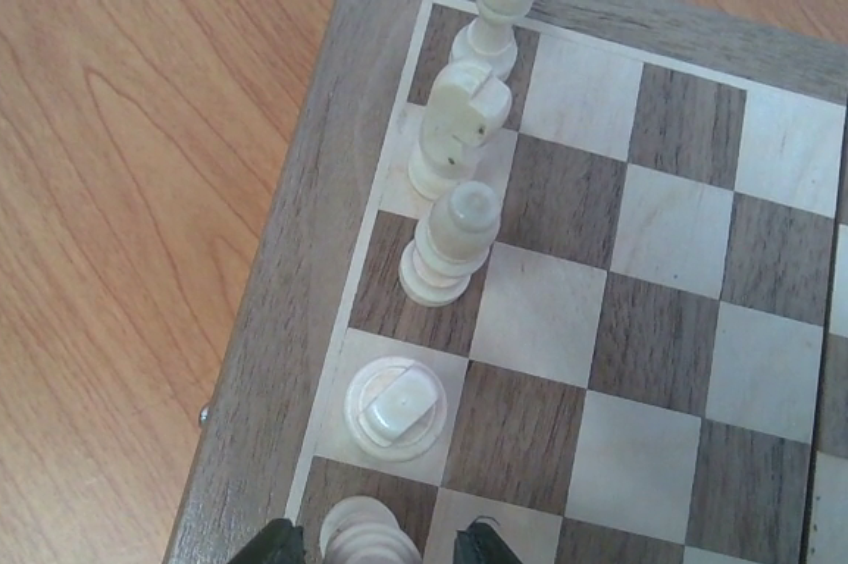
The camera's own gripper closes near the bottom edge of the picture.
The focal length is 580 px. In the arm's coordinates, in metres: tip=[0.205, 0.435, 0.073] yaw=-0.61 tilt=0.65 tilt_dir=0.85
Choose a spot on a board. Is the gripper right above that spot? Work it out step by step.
Board: at (637, 348)
Spot straight below the gripper: (384, 555)
Offset right in the picture ~ 0.065 m
Offset up in the picture ~ 0.044 m
Picture right, in the arm's axes = (cos(yaw), sin(yaw)) = (cos(-0.61), sin(-0.61)) = (0.820, -0.573)
Picture up, in the arm's axes = (-sin(yaw), cos(yaw)) = (0.573, 0.820)
Move = offset right * picture right + offset up * picture up = 0.065 * (0.820, -0.573) + 0.044 * (0.573, 0.820) = (0.079, -0.001) m
Target = tip + move = (0.205, 0.435) + (0.079, -0.001) = (0.284, 0.434) m
Length of the move = sqrt(0.079**2 + (-0.001)**2) = 0.079 m
Lined up (within 0.02 m)? 0.079 >= 0.02, so no
